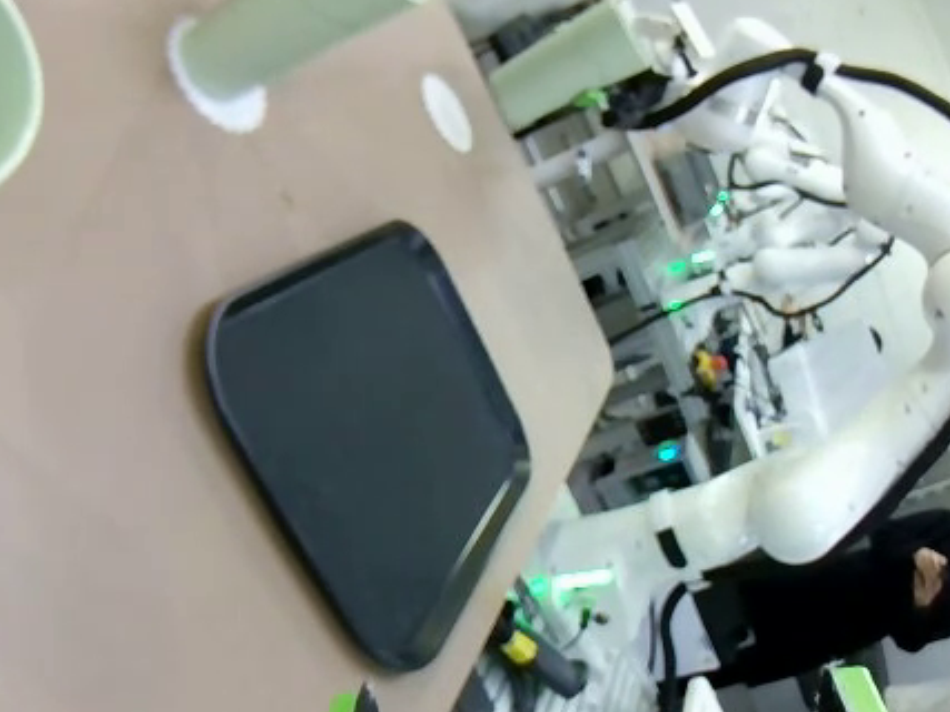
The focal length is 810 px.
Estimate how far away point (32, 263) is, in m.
0.33
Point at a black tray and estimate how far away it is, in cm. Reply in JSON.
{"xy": [368, 414], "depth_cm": 56.4}
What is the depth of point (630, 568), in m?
1.02
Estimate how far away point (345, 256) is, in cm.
58.9
